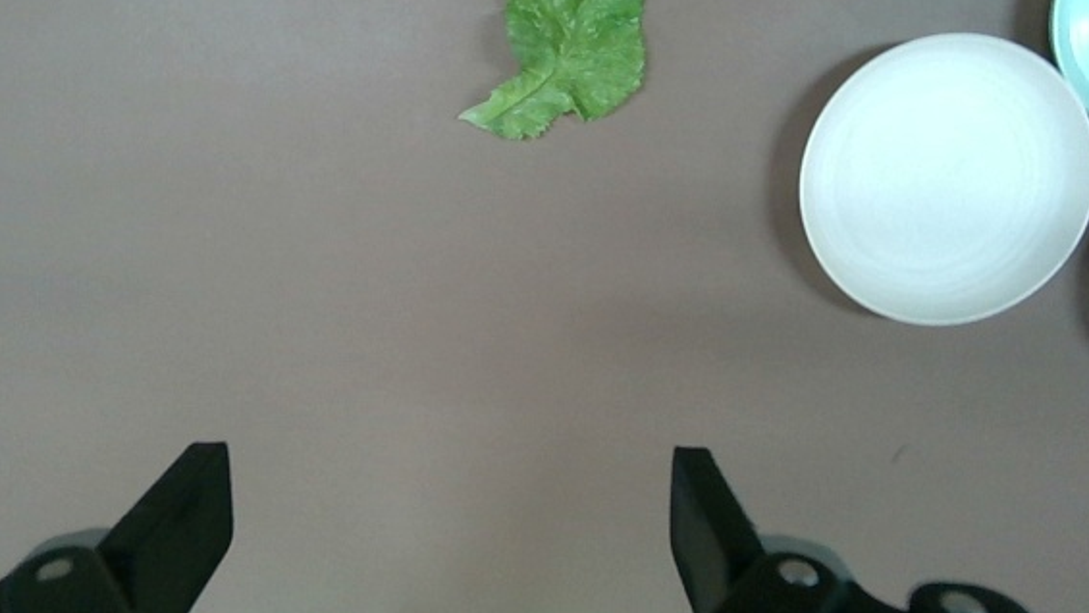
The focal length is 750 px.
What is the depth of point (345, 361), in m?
0.646
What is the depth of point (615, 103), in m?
0.597
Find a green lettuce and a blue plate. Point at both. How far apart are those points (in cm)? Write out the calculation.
Green lettuce: pixel (571, 10), depth ≈ 58.7 cm
Blue plate: pixel (1080, 4), depth ≈ 56.5 cm
Difference in the image plane ≈ 38.7 cm
Depth difference = 58.7 − 56.5 = 2.2 cm
Distance = √(difference in the image plane² + depth difference²) = √(38.7² + 2.2²) = 38.8 cm
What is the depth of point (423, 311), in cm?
63.6
